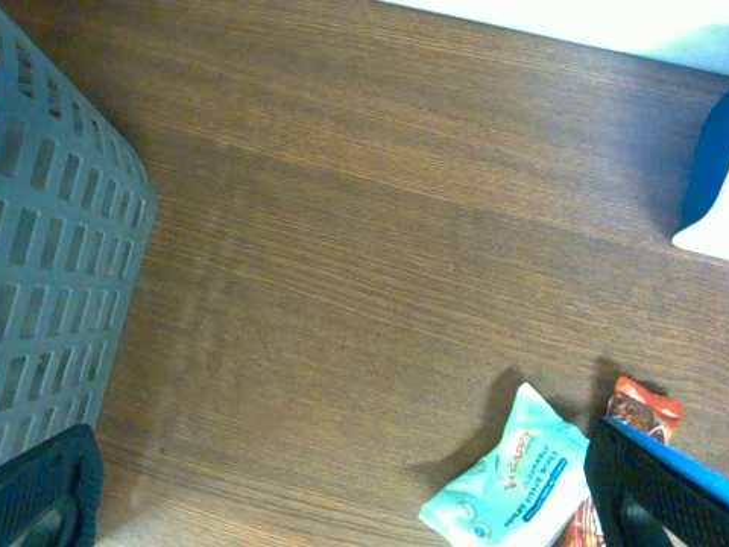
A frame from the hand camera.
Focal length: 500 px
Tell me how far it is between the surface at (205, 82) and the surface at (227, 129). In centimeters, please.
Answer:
4.5 centimetres.
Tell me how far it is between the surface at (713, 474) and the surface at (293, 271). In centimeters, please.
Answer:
33.4 centimetres.
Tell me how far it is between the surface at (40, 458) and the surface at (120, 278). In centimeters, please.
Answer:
31.2 centimetres.
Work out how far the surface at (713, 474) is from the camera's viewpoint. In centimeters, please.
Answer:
7.4 centimetres.
